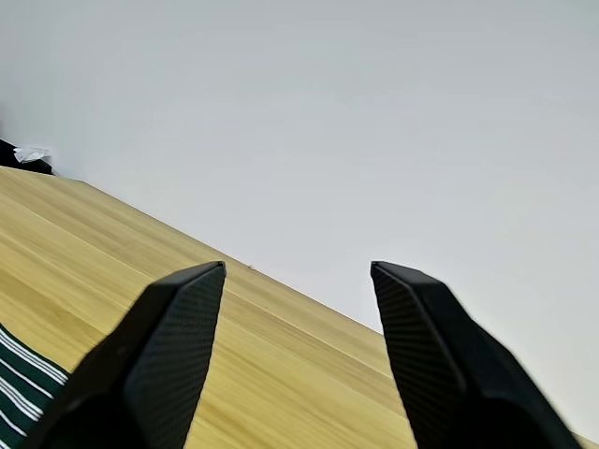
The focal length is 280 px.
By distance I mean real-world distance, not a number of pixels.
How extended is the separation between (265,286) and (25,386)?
490mm

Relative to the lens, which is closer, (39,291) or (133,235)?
(39,291)

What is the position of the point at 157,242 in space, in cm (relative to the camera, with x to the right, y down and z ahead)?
(-35.8, 0.1, 71.1)

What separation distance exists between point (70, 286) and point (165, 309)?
468 mm

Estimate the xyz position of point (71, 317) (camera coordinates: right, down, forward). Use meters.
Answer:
(-0.291, 0.095, 0.360)

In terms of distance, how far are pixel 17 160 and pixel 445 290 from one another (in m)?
1.320

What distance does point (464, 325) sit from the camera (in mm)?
61

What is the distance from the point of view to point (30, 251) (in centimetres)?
45.4

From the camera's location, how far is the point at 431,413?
6.4 cm

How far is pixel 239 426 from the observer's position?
0.314 metres

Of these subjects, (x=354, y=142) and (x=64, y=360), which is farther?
(x=354, y=142)

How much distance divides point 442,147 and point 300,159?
1.075ft

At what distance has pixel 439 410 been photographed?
61 mm

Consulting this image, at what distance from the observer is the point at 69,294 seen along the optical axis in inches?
15.74

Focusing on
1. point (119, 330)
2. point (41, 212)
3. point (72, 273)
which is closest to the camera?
point (119, 330)

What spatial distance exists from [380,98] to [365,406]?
2.067ft

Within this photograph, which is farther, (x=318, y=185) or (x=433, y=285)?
(x=318, y=185)

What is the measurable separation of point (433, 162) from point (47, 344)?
731 mm

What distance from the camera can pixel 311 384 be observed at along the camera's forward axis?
43.1 cm

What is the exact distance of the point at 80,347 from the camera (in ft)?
1.059

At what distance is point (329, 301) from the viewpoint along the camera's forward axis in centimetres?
75.2

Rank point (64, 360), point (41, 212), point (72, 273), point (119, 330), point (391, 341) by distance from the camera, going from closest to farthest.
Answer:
1. point (119, 330)
2. point (391, 341)
3. point (64, 360)
4. point (72, 273)
5. point (41, 212)

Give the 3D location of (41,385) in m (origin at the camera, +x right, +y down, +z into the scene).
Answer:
(-0.241, 0.134, 0.260)
